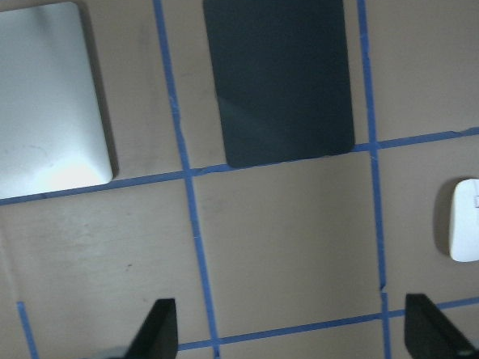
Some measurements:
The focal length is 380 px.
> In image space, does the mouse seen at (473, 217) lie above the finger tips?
yes
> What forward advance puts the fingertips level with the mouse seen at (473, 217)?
325 mm
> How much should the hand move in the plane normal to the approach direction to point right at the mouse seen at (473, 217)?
263 mm right; 42 mm down
